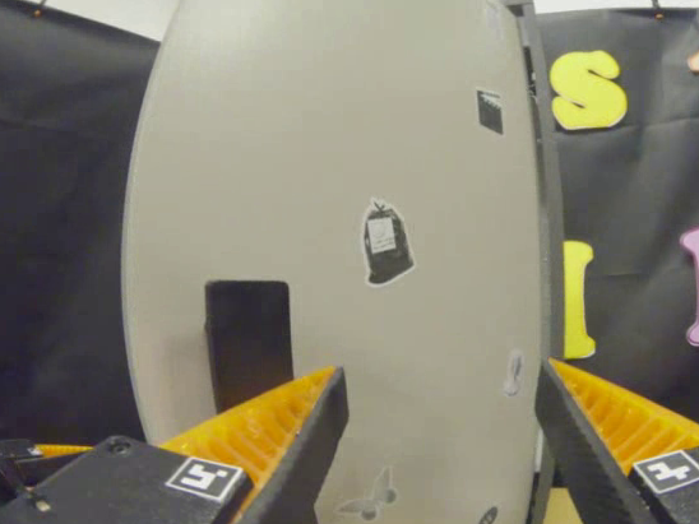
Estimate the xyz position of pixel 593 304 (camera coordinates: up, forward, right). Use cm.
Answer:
(-9.8, 63.8, 42.8)

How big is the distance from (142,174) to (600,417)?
0.600 feet

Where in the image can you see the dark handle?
(249,337)

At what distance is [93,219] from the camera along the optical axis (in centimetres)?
72.6

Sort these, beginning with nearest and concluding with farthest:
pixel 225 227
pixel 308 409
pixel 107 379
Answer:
1. pixel 308 409
2. pixel 225 227
3. pixel 107 379

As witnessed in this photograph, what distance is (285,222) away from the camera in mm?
182

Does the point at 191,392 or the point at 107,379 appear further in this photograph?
the point at 107,379

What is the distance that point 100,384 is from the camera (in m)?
0.668

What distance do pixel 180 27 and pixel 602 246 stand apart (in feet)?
2.391

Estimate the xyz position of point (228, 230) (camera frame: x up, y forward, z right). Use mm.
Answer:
(14, 166, -50)

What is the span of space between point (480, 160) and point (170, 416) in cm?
25.9

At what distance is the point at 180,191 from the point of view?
0.152 metres

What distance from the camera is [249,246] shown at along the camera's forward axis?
17.1 cm

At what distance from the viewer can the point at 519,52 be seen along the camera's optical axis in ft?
1.064

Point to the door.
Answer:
(336,279)

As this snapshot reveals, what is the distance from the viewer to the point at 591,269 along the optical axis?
645 mm

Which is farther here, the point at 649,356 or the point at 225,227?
the point at 649,356

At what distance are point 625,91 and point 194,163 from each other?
0.818 m

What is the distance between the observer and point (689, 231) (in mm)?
545
